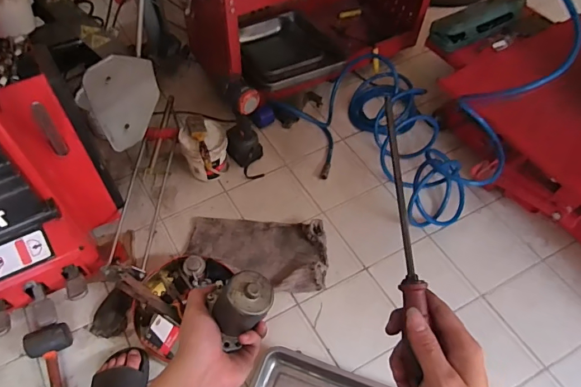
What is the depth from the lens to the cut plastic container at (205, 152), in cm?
117.6
